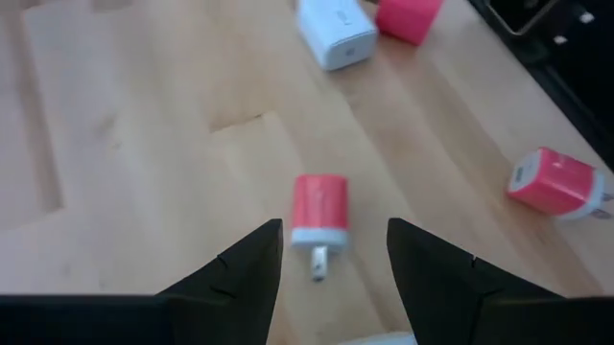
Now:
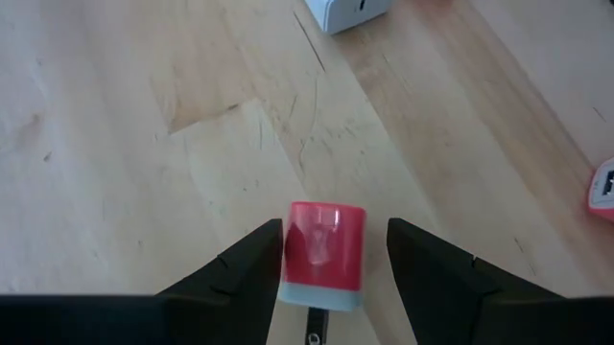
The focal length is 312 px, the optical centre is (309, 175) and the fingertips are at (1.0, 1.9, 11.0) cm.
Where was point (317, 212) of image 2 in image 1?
[316, 181]
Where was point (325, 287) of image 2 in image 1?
[324, 227]
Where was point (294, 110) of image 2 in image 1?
[301, 121]
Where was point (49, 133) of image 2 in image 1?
[119, 128]
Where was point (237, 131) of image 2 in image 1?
[260, 133]
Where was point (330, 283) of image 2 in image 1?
[327, 224]
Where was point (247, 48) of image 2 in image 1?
[268, 75]
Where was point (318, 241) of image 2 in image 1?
[318, 199]
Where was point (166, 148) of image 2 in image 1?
[207, 142]
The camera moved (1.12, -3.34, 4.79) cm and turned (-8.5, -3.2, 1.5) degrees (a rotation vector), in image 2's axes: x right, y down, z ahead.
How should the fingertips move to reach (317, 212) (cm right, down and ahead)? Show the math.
Match in image 1: (316, 181)
Lens distortion: small
With the camera's turn undone = (316, 181) rotated by (8.5, 3.2, -1.5) degrees = (333, 134)
Disparity in y = 134 - 212 = -78 px
Pixels from centre = 134 - 175 = -41 px
Depth = (focal length · move down - pixels from centre · move ahead) / disparity = (312 · (-3.34) - (-41) · 4.79) / (-78) = (-1042.08 - (-196.39)) / (-78) = -845.69 / (-78) = 10.8 cm
Right of the camera = (x - centre x) · depth / focal length = (317 - 309) · 10.8 / 312 = 0.3 cm
Down from the camera = (y - centre y) · depth / focal length = (212 - 175) · 10.8 / 312 = 1.3 cm
From the fingertips = (right, down, depth) - fingertips = (0.3, 1.3, 10.8) - (1.0, 1.9, 11.0) = (-0.7, -0.6, -0.2) cm
Between the fingers? yes
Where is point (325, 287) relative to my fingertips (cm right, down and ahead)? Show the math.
Match in image 1: (324, 227)
Lens distortion: small
With the camera's turn undone = (324, 227) rotated by (8.5, 3.2, -1.5) degrees = (342, 180)
Disparity in y = 180 - 287 = -107 px
Pixels from centre = 180 - 175 = 5 px
Depth = (focal length · move down - pixels from centre · move ahead) / disparity = (312 · (-3.34) - 5 · 4.79) / (-107) = (-1042.08 - 23.95) / (-107) = -1066.03 / (-107) = 10.0 cm
Right of the camera = (x - centre x) · depth / focal length = (325 - 309) · 10.0 / 312 = 0.5 cm
Down from the camera = (y - centre y) · depth / focal length = (287 - 175) · 10.0 / 312 = 3.6 cm
From the fingertips = (right, down, depth) - fingertips = (0.5, 3.6, 10.0) - (1.0, 1.9, 11.0) = (-0.5, 1.7, -1.0) cm
Between the fingers? maybe
